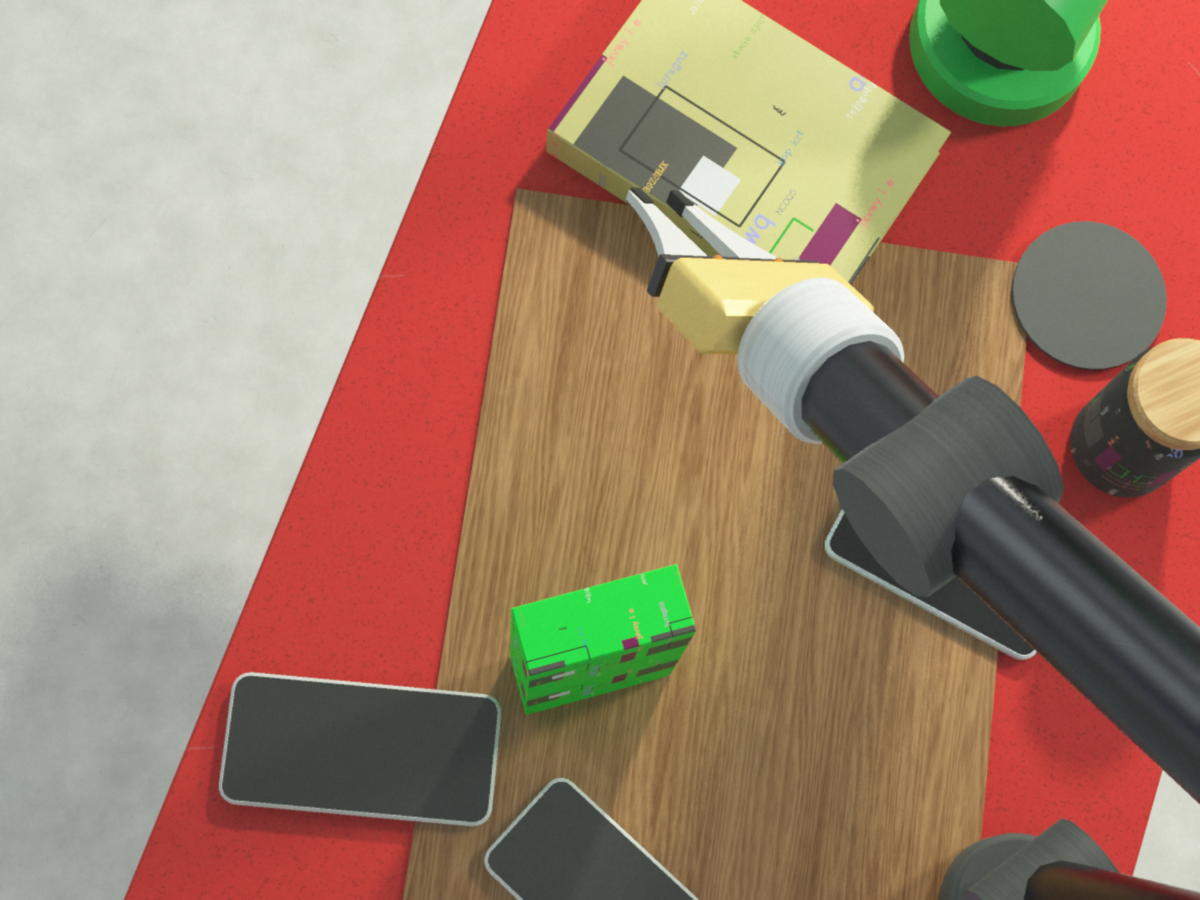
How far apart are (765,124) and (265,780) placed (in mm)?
502

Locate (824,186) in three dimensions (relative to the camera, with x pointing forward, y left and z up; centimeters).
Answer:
(125.2, -13.9, 16.3)

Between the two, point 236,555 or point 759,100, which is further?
point 236,555

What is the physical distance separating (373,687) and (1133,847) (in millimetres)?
460

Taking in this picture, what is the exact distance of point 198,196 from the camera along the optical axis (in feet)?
7.076

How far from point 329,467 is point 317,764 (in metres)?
0.181

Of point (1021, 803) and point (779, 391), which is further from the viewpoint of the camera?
point (1021, 803)

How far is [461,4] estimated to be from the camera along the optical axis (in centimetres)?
222.5

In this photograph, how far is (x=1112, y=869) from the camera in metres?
1.066

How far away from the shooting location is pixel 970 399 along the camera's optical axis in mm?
780

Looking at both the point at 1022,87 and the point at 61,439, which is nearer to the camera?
the point at 1022,87

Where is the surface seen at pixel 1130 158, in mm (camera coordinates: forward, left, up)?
(1306, -343, 189)

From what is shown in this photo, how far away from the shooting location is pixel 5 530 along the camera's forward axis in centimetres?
206.0

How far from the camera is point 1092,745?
3.977ft

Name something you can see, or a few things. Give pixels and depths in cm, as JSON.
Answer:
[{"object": "jar", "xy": [1142, 422], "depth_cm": 113.5}, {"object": "phone", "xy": [360, 749], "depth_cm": 118.1}]

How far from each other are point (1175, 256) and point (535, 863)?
55.8 centimetres

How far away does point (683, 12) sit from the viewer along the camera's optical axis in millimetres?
1276

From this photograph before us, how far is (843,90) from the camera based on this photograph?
126.8 centimetres
